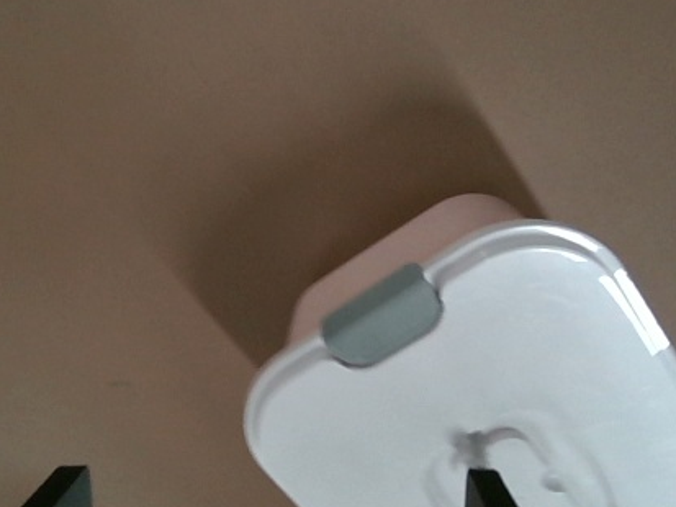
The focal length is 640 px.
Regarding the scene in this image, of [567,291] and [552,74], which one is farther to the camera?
[552,74]

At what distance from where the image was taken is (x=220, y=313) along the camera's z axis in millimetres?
505

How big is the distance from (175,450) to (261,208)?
244 millimetres

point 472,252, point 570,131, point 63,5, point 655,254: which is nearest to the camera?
point 472,252

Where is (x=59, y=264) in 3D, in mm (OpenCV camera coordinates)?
(-217, 8, 486)

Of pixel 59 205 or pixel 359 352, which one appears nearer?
pixel 359 352

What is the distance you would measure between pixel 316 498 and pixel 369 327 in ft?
0.414

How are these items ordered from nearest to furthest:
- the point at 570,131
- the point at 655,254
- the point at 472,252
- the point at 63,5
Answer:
the point at 472,252 → the point at 63,5 → the point at 570,131 → the point at 655,254

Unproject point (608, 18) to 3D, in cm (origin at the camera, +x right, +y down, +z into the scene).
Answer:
(17.9, -15.6, 42.6)

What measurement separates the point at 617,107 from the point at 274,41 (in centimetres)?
24.3

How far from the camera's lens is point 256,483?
575 millimetres

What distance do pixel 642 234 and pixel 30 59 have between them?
1.510 ft

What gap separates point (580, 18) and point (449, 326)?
235 mm

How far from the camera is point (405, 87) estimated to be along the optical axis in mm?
440

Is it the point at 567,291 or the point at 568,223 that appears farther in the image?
the point at 568,223

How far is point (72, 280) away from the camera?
0.491 meters

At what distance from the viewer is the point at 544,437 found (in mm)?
373

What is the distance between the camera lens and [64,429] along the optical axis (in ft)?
1.797

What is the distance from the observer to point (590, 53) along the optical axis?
0.434 metres

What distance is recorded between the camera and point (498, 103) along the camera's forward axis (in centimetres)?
44.6

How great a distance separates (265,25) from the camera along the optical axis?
42.2 centimetres

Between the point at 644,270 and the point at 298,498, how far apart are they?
31.7cm

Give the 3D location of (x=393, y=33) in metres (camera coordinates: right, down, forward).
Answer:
(0.037, -0.147, 0.426)
